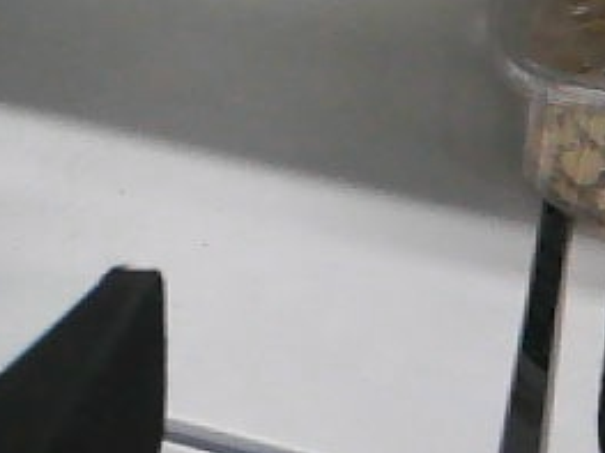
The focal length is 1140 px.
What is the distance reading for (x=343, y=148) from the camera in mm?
529

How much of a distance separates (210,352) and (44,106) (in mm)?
171

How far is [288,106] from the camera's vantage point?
55.1cm

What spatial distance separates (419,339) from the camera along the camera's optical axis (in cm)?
44.6

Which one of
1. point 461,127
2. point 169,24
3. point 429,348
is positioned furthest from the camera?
point 169,24

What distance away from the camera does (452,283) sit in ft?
1.533

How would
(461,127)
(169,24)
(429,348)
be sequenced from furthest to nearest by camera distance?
(169,24)
(461,127)
(429,348)

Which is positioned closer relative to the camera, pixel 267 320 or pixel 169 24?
pixel 267 320

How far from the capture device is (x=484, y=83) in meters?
0.572

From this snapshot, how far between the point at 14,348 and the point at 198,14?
0.773 feet

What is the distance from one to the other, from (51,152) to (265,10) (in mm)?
155

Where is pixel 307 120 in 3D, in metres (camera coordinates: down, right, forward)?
(-0.050, 0.002, 0.544)

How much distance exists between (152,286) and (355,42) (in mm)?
491

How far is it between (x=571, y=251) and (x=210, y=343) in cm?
15.5

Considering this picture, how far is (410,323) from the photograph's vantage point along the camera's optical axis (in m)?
0.451

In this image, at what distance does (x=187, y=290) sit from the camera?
46.1cm

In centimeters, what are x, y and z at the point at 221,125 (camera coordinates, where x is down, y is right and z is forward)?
(-4.7, -3.8, 53.9)

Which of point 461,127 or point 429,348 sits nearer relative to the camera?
point 429,348

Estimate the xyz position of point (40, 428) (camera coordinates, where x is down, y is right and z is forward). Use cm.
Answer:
(1.5, -1.9, 8.9)

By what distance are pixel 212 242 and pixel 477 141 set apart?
0.140 meters

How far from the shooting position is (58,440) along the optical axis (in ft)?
0.291

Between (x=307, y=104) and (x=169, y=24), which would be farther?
(x=169, y=24)

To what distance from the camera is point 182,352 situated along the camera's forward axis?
1.435 ft
